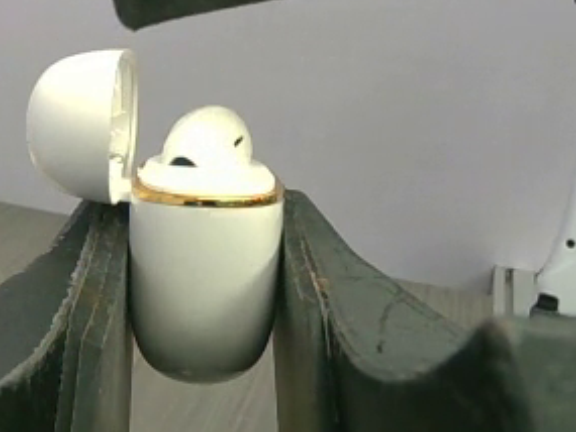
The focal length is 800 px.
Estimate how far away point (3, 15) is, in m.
0.92
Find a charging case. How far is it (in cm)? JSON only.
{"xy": [205, 221], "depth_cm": 10.4}
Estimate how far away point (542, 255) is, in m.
0.79
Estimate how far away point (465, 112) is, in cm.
77.8
